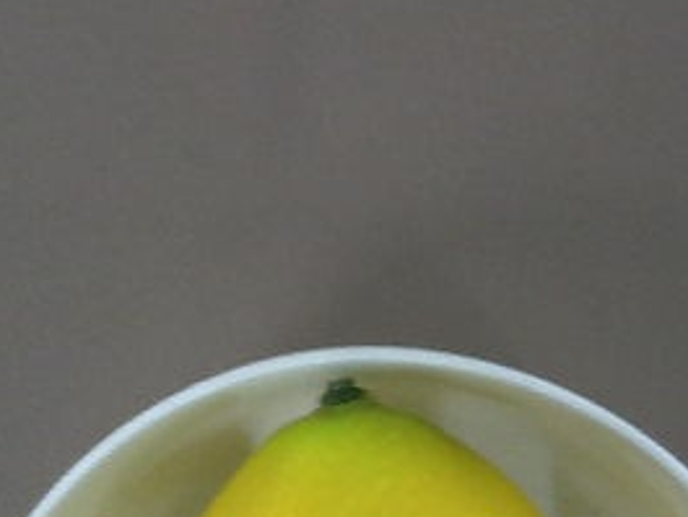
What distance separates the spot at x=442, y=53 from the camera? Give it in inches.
Roughly 8.1 inches from the viewpoint.

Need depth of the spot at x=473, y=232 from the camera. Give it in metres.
0.208 metres or so.

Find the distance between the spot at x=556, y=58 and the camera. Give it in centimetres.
Maybe 20.5 centimetres.

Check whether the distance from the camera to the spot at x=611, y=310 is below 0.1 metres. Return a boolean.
False

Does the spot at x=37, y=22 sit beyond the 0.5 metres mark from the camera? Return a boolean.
False

